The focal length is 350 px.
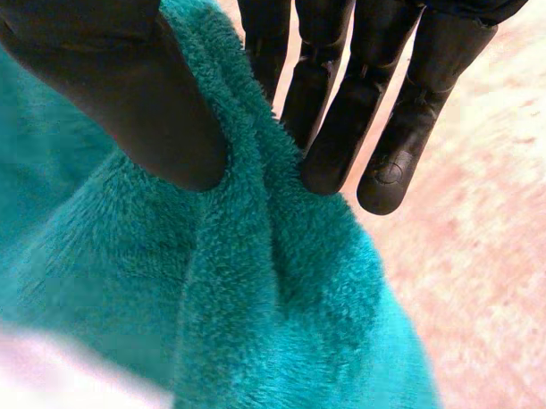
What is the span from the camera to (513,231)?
542mm

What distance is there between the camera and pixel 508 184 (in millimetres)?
550

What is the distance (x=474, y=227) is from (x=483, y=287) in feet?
0.31

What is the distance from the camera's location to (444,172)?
586 mm

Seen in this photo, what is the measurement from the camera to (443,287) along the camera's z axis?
56.9cm

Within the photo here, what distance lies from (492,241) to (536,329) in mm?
139

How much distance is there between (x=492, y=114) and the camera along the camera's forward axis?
568 mm

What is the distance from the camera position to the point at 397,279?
596mm

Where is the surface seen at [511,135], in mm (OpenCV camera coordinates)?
(379, -110, 555)

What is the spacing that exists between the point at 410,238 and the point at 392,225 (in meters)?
0.04

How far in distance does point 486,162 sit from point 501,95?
11.2 cm

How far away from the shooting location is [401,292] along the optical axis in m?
0.59

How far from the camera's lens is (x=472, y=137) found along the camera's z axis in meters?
0.58

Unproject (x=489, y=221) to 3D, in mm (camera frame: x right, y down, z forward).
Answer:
(342, 28, 555)

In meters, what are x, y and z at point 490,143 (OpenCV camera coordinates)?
(0.351, -0.099, 0.566)

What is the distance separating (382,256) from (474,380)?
23.0 cm

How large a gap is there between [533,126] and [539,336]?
1.044 feet

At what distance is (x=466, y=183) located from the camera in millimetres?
572
